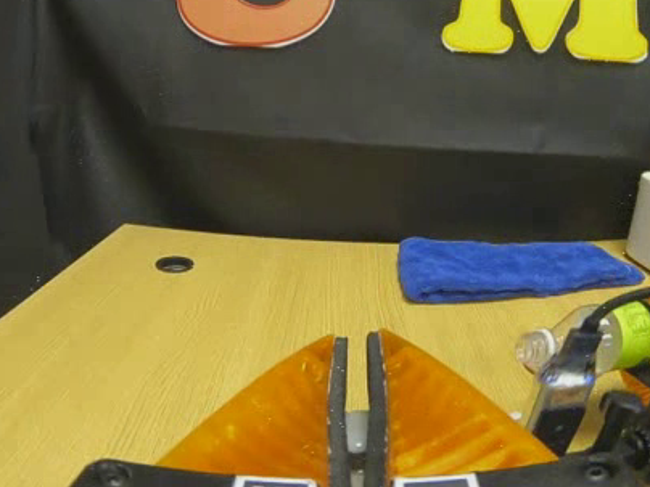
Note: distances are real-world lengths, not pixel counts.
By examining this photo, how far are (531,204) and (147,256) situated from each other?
57.7cm

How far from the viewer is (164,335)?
1.690 feet

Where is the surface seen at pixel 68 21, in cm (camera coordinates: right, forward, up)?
(-45.8, 73.6, 40.8)

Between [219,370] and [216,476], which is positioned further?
[219,370]

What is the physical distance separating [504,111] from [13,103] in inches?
31.64

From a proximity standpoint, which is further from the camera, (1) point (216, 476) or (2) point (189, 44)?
(2) point (189, 44)

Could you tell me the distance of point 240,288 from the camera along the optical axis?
2.090 feet

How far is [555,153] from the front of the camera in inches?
27.79

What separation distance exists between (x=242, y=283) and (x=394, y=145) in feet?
1.050

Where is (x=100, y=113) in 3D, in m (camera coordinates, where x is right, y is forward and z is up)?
(-0.394, 0.808, 0.238)

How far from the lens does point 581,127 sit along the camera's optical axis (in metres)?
0.688

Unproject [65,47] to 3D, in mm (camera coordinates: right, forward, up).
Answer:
(-466, 760, 362)

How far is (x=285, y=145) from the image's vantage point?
77.0 centimetres

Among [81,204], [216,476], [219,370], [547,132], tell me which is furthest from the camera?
[81,204]

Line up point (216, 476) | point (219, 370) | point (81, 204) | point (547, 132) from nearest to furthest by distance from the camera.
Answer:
1. point (216, 476)
2. point (219, 370)
3. point (547, 132)
4. point (81, 204)

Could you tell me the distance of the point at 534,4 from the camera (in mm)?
640

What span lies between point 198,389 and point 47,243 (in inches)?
23.75

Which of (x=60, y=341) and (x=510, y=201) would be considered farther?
(x=510, y=201)

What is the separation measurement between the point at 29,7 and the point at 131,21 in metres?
0.206

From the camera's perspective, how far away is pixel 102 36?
0.738 m

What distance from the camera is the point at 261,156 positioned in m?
0.783

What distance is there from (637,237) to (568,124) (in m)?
0.224

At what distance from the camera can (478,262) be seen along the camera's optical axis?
0.656 m
